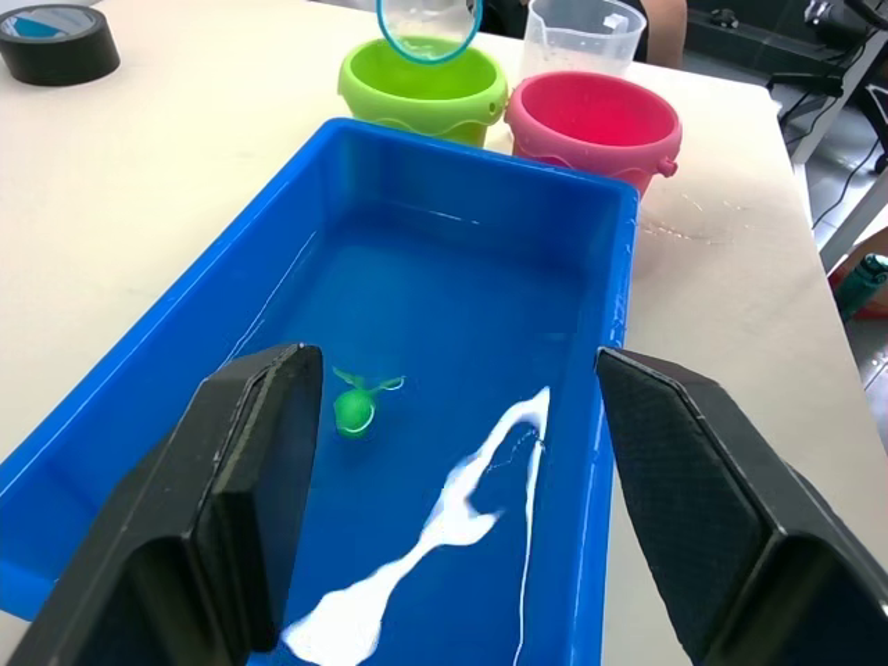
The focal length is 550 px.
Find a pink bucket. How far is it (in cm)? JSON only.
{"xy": [593, 124], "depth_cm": 39.7}
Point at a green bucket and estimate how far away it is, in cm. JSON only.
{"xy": [466, 107], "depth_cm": 33.4}
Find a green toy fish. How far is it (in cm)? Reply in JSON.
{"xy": [355, 405], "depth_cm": 24.4}
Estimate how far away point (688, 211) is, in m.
0.432
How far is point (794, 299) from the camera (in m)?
0.369
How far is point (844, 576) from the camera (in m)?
0.054
